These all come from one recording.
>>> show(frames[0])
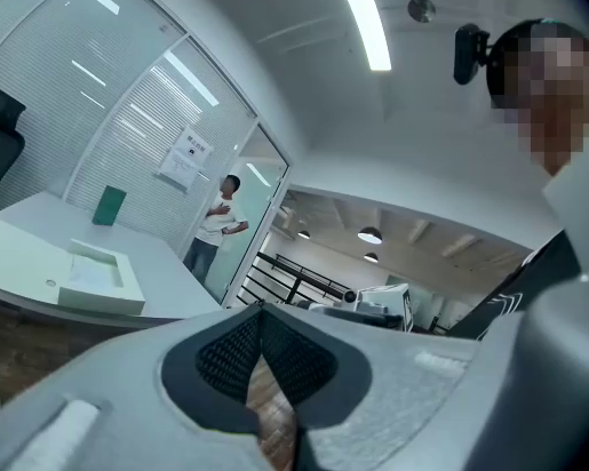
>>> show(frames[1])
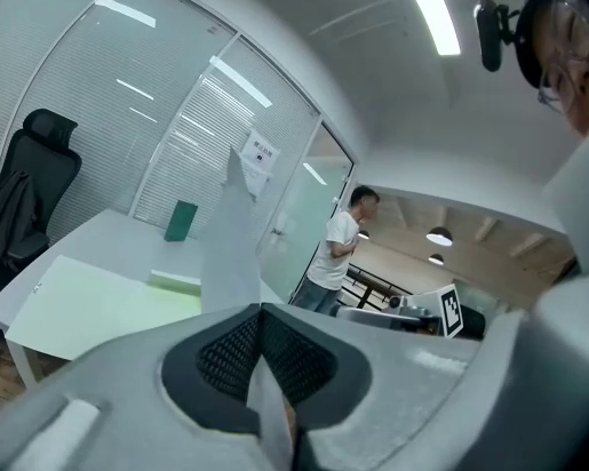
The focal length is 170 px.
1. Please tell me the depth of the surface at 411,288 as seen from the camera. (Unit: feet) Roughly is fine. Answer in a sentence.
The estimated depth of the surface at 411,288 from the camera is 15 feet.
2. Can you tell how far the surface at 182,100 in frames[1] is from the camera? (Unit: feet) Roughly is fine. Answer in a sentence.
From where the picture was taken, the surface at 182,100 in frames[1] is about 3 feet away.
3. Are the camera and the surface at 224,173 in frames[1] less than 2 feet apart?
no
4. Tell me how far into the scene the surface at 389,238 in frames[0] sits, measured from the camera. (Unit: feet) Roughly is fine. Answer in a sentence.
Along the camera's viewing axis, the surface at 389,238 in frames[0] is 20 feet out.
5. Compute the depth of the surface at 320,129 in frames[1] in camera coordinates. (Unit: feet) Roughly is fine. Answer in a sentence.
The photo places the surface at 320,129 in frames[1] at a depth of 6 feet.
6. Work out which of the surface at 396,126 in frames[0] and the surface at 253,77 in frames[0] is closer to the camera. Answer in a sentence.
The nearer to the camera, of the surface at 396,126 in frames[0] and the surface at 253,77 in frames[0], is the surface at 253,77 in frames[0].
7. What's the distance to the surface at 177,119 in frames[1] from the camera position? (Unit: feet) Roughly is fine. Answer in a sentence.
In camera coordinates, the surface at 177,119 in frames[1] has a depth of 3 feet.
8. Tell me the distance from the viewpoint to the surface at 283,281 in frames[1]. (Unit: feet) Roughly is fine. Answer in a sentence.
The surface at 283,281 in frames[1] has a depth from the camera of 7 feet.
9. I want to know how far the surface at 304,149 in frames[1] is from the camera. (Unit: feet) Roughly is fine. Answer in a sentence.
The distance from the camera to the surface at 304,149 in frames[1] is 5 feet.
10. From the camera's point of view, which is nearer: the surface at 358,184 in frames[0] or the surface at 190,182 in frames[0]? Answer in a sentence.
Comparing how far the surface at 358,184 in frames[0] and the surface at 190,182 in frames[0] are from the camera, the nearer is the surface at 190,182 in frames[0].
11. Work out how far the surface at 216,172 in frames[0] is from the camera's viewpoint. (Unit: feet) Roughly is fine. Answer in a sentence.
From where the picture was taken, the surface at 216,172 in frames[0] is about 5 feet away.
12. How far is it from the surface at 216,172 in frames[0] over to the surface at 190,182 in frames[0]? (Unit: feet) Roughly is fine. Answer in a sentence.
The surface at 216,172 in frames[0] and the surface at 190,182 in frames[0] are 1 foot apart.
